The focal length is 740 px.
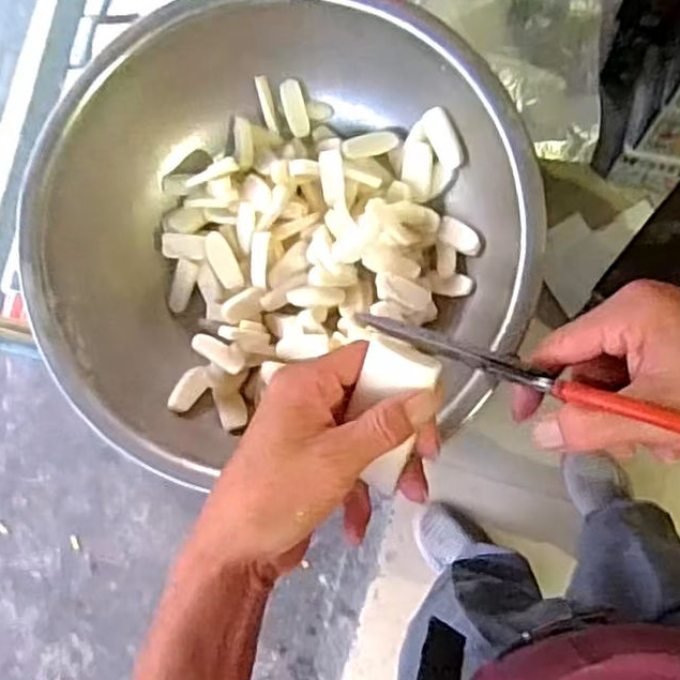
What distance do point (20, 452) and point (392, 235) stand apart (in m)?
1.67

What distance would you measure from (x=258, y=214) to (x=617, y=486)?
117.3 centimetres

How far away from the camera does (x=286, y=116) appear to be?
1.891 ft

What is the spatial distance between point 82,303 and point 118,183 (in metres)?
0.09

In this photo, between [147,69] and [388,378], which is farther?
[147,69]

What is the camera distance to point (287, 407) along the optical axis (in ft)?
1.22

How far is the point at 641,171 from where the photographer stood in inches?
61.02

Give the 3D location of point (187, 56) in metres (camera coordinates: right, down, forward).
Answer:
(-0.110, -0.205, 0.553)

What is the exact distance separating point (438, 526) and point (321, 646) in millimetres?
462

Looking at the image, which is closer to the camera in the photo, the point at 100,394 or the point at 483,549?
the point at 100,394

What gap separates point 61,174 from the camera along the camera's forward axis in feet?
1.70

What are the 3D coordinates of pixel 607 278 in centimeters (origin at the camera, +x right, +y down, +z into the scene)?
(40.5, -9.1, 110.8)

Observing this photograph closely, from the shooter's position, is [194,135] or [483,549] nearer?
[194,135]

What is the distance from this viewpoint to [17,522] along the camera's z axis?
1907mm

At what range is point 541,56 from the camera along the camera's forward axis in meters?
0.59

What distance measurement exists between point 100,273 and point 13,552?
164.6 cm

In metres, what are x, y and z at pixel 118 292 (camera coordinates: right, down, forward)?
(-0.162, -0.034, 0.546)

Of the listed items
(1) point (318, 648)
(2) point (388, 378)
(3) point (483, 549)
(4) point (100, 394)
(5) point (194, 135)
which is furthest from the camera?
(1) point (318, 648)

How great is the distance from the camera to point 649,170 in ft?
5.07

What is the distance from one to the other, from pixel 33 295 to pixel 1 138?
264 millimetres

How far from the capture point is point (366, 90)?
58.2 cm

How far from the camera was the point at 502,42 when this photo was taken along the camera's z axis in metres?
0.59

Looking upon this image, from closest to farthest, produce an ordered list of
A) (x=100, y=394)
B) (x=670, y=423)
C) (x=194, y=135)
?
(x=670, y=423)
(x=100, y=394)
(x=194, y=135)
